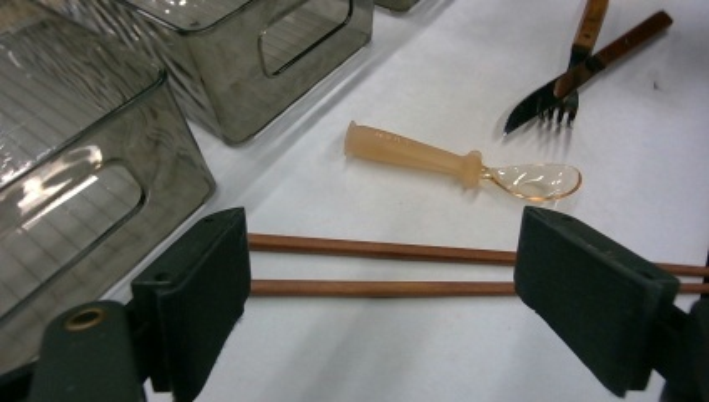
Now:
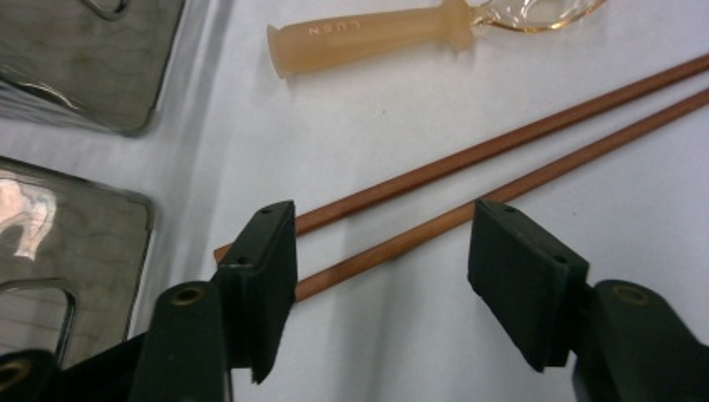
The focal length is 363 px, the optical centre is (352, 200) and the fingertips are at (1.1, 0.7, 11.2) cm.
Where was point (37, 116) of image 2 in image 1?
[185, 106]
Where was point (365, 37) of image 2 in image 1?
[409, 153]
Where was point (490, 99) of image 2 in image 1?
[476, 226]
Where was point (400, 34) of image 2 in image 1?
[432, 161]
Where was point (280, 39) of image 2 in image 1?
[355, 130]
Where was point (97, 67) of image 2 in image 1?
[240, 96]
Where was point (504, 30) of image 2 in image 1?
[500, 189]
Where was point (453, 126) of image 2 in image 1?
[444, 232]
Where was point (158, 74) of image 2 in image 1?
[267, 119]
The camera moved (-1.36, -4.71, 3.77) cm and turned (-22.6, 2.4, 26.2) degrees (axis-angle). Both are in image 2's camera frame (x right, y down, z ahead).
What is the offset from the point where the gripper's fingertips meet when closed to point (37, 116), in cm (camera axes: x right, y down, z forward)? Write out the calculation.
Match in image 1: (185, 106)
Lens distortion: small
With the camera's turn undone = (185, 106) rotated by (22.6, -2.4, -26.2) degrees = (74, 40)
Disparity in y = 40 − 116 = -76 px
Pixels from centre = 40 − 200 = -160 px
Depth = (focal length × move down − pixels from centre × move ahead) ÷ disparity = (363 × (-4.71) − (-160) × 3.77) ÷ (-76) = (-1709.73 − (-603.2)) ÷ (-76) = -1106.53 ÷ (-76) = 14.6 cm
Right of the camera = (x − centre x) × depth ÷ focal length = (37 − 352) × 14.6 ÷ 363 = -12.7 cm
Down from the camera = (y − centre y) × depth ÷ focal length = (116 − 200) × 14.6 ÷ 363 = -3.4 cm
Offset = (right, down, depth) − fingertips = (-12.7, -3.4, 14.6) − (1.1, 0.7, 11.2) = (-13.8, -4.1, 3.4) cm
Is that point where the fingertips would close? no
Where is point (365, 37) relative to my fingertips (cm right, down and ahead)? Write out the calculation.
Match in image 1: (409, 153)
Lens distortion: small
With the camera's turn undone = (409, 153) rotated by (22.6, -2.4, -26.2) degrees = (335, -25)
Disparity in y = -25 − 37 = -62 px
Pixels from centre = -25 − 200 = -225 px
Depth = (focal length × move down − pixels from centre × move ahead) ÷ disparity = (363 × (-4.71) − (-225) × 3.77) ÷ (-62) = (-1709.73 − (-848.25)) ÷ (-62) = -861.48 ÷ (-62) = 13.9 cm
Right of the camera = (x − centre x) × depth ÷ focal length = (365 − 352) × 13.9 ÷ 363 = 0.5 cm
Down from the camera = (y − centre y) × depth ÷ focal length = (37 − 200) × 13.9 ÷ 363 = -6.2 cm
Offset = (right, down, depth) − fingertips = (0.5, -6.2, 13.9) − (1.1, 0.7, 11.2) = (-0.6, -6.9, 2.7) cm
Is that point where the fingertips would close? no
